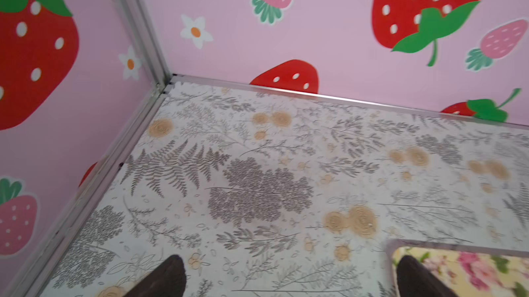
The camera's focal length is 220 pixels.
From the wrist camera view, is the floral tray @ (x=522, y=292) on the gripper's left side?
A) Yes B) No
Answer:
B
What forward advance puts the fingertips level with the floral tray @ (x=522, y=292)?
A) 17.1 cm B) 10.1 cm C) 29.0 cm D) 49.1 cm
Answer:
B
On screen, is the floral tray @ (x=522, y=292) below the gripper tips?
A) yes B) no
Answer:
A
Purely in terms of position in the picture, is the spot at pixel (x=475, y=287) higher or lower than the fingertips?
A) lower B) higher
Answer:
A
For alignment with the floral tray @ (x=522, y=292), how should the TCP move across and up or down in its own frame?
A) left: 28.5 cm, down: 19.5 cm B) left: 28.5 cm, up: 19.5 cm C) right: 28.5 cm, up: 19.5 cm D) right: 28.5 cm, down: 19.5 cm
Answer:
D
